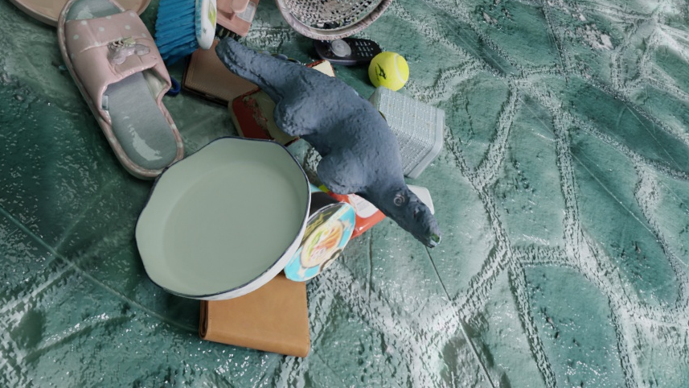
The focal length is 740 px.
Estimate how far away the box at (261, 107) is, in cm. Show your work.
Edges: (233, 123), (335, 76)
True span ≈ 15.6 cm
Apparent span = sqrt((335 - 233)^2 + (123 - 76)^2) = 112 px
Distance from the camera = focal length * true span / apparent span = 740 * 15.6 / 112 = 103.1 cm
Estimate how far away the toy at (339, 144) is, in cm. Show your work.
Edges: (220, 39), (438, 242)
True span ≈ 37.0 cm
Apparent span = sqrt((438 - 220)^2 + (242 - 39)^2) = 298 px
Distance from the camera = focal length * true span / apparent span = 740 * 37.0 / 298 = 91.9 cm
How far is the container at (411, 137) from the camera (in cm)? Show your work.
Edges: (378, 87), (418, 175)
True span ≈ 14.5 cm
Apparent span = sqrt((418 - 378)^2 + (175 - 87)^2) = 97 px
Distance from the camera = focal length * true span / apparent span = 740 * 14.5 / 97 = 110.6 cm
